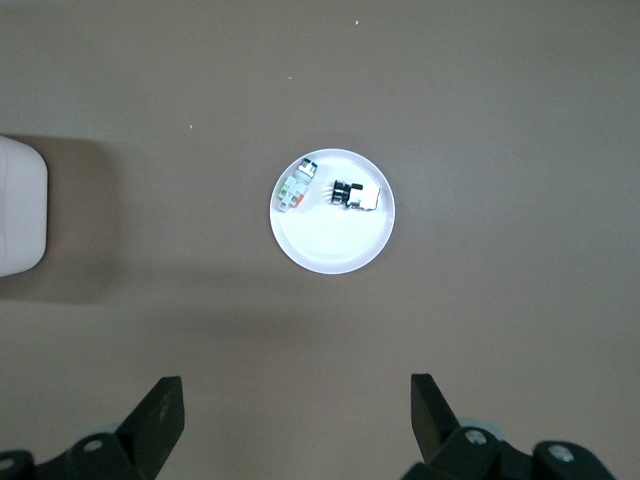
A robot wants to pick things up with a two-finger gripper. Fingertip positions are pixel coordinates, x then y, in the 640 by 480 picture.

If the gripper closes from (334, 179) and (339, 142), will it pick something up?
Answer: No

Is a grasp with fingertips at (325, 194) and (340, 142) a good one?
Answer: No

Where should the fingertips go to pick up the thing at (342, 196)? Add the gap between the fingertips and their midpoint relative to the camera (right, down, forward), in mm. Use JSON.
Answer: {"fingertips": [[345, 214], [352, 177]], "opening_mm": 56, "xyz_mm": [40, -69, 580]}

